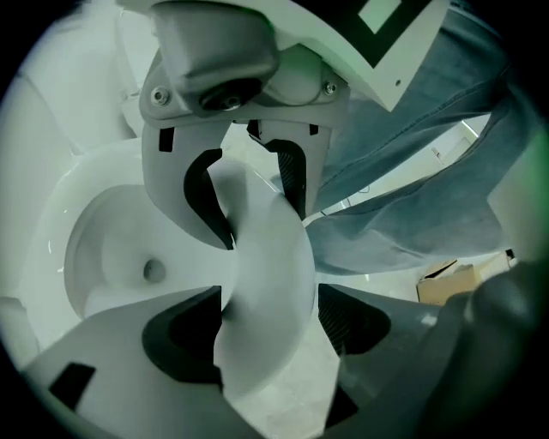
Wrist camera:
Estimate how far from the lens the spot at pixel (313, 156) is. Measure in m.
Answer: 0.093
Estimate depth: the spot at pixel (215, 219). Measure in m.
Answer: 0.103
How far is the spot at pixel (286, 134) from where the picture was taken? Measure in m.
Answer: 0.072
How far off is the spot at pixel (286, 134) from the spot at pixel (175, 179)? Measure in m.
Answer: 0.074
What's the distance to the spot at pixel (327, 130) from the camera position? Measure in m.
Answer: 0.080
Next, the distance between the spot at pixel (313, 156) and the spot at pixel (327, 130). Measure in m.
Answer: 0.022
